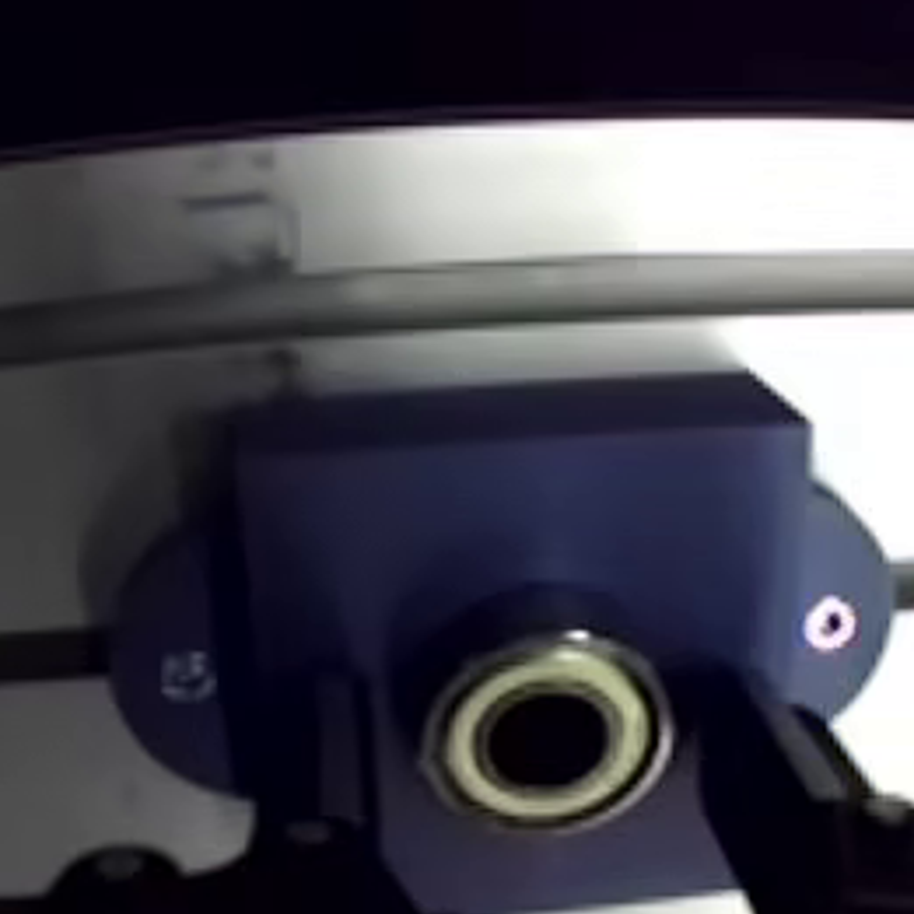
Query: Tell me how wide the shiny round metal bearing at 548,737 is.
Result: Roughly 3.3 cm.
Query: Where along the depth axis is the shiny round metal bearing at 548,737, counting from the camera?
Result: Roughly 17.9 cm.
